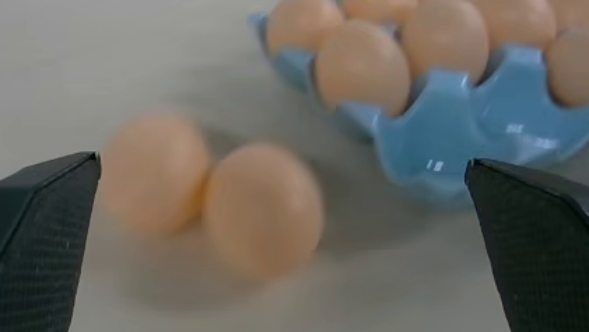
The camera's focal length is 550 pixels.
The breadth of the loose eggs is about 4 cm.
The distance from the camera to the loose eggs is 17 cm.
